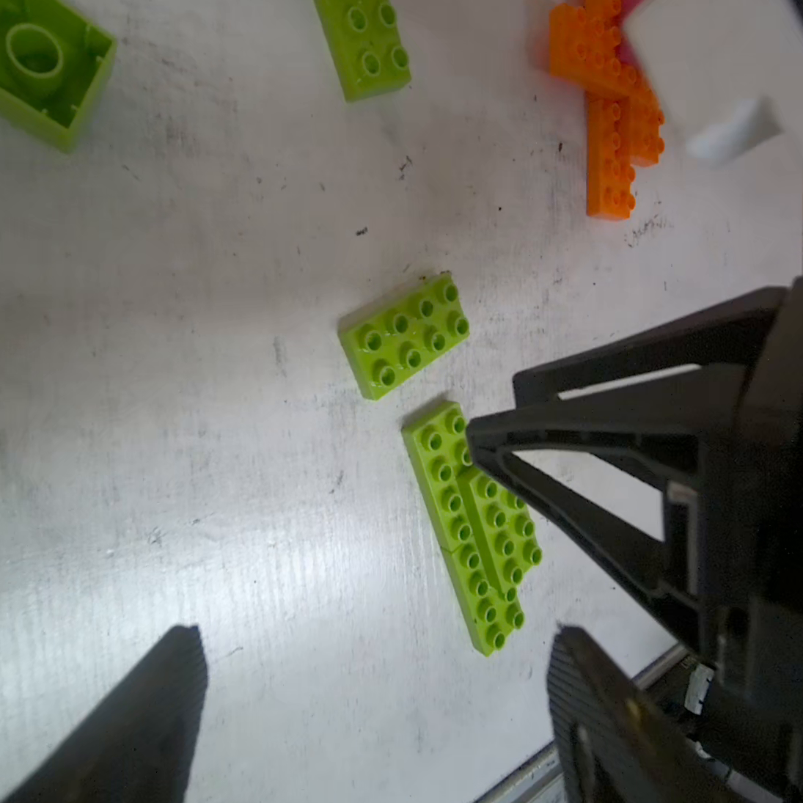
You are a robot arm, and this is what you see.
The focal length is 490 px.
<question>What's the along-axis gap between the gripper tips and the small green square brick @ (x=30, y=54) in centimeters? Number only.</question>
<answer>9.9</answer>
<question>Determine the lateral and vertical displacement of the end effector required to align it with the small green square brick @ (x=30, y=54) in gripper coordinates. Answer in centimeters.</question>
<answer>9.8 to the left and 10.1 up</answer>
